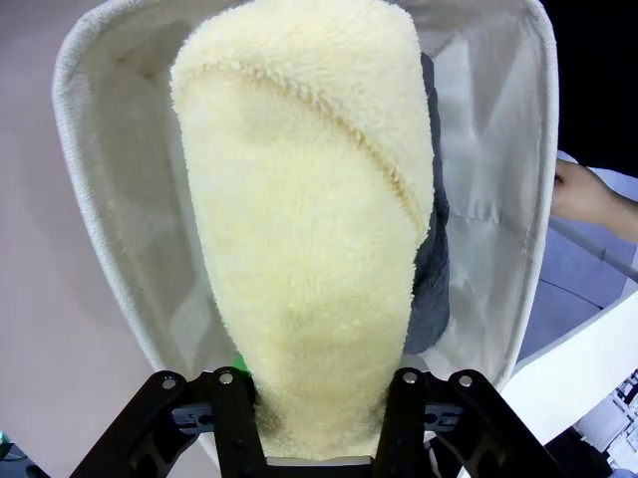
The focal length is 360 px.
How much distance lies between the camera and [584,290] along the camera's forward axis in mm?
1386

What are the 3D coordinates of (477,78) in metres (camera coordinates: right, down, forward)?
(0.101, -0.109, 0.197)

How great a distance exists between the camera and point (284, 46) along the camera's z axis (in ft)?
0.211

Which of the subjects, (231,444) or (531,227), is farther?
(531,227)

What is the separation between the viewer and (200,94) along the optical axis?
7.3cm

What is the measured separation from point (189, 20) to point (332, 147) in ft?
0.312

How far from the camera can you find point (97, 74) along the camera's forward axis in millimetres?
110

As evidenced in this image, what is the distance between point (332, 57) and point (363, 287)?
0.056 m

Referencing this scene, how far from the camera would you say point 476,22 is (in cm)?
16.3

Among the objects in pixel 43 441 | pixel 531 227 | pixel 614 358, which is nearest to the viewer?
pixel 531 227

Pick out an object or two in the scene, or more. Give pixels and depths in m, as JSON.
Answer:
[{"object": "yellow towel", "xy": [310, 229], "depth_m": 0.084}, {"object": "basket wall", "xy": [493, 149], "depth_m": 0.208}, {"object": "dark grey towel", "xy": [431, 270], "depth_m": 0.219}]

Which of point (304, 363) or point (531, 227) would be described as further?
point (531, 227)

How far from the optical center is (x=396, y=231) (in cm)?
9.0

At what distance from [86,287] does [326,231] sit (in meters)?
0.231

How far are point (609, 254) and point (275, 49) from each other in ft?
5.055

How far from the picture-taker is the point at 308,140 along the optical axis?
75mm

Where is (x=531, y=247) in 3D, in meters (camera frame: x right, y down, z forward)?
(0.131, 0.001, 0.195)

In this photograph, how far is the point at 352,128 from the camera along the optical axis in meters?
0.075
